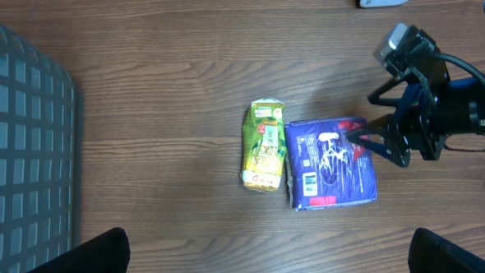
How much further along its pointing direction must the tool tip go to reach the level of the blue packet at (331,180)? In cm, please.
around 24.8cm
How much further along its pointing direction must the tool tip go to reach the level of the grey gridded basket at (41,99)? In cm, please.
around 25.0cm
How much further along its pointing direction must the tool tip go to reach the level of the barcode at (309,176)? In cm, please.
around 25.2cm
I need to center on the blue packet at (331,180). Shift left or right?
right
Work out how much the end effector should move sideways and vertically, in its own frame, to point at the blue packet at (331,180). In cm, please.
right by 9.6cm / down by 13.4cm
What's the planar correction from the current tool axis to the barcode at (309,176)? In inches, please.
right by 2.6in / down by 5.1in
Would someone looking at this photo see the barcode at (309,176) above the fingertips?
yep
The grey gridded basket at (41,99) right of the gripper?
nope
